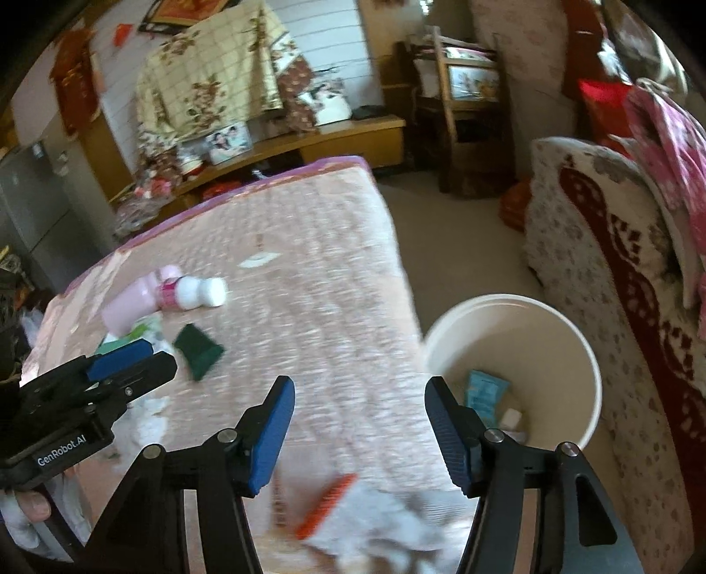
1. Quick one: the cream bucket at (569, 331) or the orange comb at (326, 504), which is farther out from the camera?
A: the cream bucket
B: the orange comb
A: the cream bucket
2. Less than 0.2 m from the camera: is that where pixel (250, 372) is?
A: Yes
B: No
B: No
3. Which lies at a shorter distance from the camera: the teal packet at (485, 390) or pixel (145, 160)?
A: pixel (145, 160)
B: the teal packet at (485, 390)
B: the teal packet at (485, 390)
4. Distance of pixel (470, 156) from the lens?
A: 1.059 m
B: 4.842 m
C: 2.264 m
A: 1.059 m
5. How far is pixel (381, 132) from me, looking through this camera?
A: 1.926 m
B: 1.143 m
B: 1.143 m
